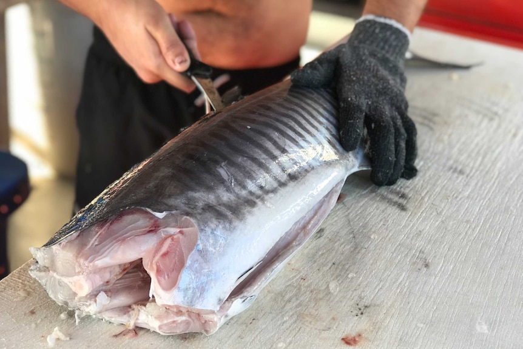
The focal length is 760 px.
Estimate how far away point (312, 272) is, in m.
0.869
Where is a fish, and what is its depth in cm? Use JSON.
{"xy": [204, 216], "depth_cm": 78.8}
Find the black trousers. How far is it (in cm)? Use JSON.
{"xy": [138, 115], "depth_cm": 127.8}
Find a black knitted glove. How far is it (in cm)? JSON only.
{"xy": [371, 96], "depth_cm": 98.5}
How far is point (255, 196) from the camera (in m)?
0.830
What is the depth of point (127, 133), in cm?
130.0
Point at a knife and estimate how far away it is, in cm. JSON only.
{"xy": [204, 81], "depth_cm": 101.7}
